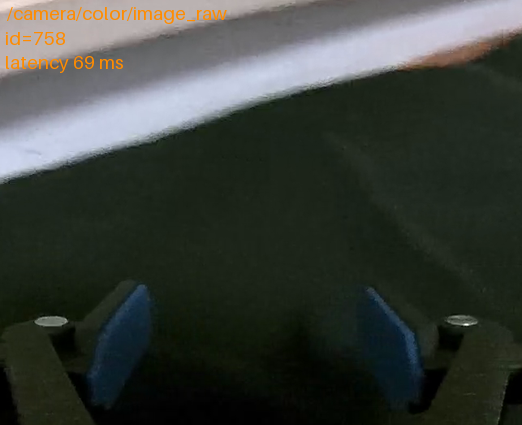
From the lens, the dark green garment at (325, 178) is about 31 cm away.
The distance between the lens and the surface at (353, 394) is 21 cm.
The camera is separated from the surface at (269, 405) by 20 cm.
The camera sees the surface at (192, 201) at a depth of 28 cm.
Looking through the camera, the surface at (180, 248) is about 26 cm away.
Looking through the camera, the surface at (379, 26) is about 40 cm away.
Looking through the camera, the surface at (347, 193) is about 30 cm away.
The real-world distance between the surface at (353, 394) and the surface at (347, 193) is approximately 12 cm.
